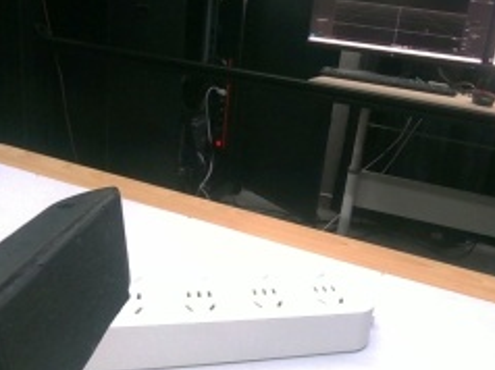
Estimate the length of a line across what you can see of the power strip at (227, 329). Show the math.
True span ≈ 5.1 cm
Edge pixels: (224, 279), (230, 359)
Span in the image = √((230 − 224)² + (359 − 279)²) = 80 px
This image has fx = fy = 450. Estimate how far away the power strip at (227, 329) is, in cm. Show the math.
Distance from the camera = focal length × true span ÷ span in the image = 450 × 5.1 ÷ 80 = 28.7 cm
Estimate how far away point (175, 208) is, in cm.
53.6
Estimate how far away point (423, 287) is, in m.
0.402
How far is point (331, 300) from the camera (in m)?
0.300
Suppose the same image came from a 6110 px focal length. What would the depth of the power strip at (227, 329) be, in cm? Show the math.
Distance from the camera = focal length × true span ÷ span in the image = 6110 × 5.1 ÷ 80 = 389.5 cm
